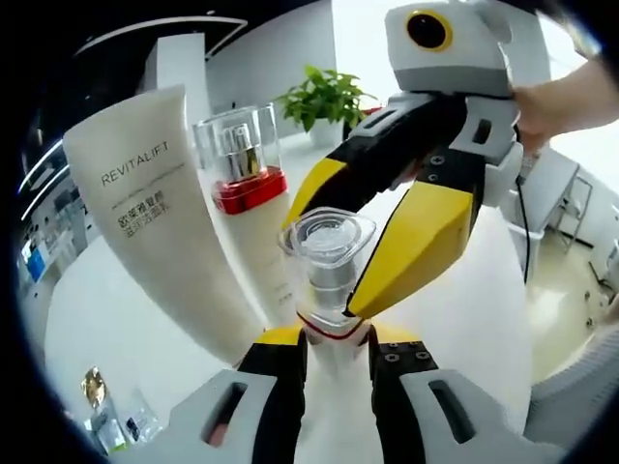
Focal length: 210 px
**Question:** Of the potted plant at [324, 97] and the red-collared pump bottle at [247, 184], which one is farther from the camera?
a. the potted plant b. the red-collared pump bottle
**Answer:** a.

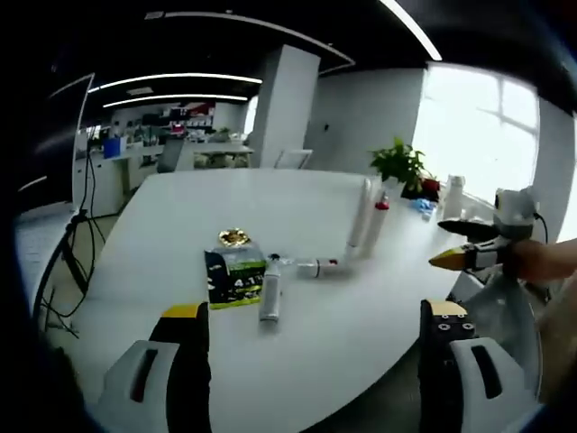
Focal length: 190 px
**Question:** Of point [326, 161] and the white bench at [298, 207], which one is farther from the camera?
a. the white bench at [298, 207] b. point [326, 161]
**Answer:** b.

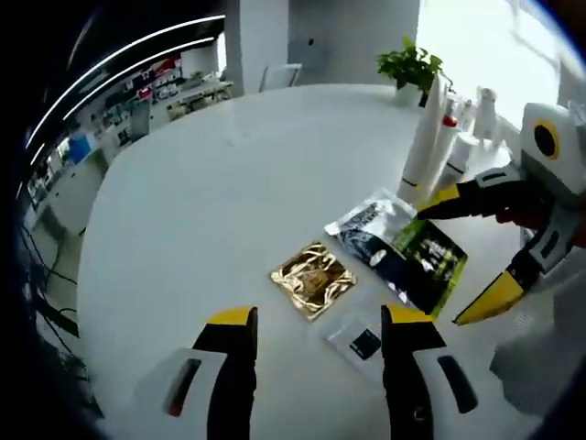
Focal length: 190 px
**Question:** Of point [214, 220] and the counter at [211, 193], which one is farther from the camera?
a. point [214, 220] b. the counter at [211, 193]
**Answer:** b.

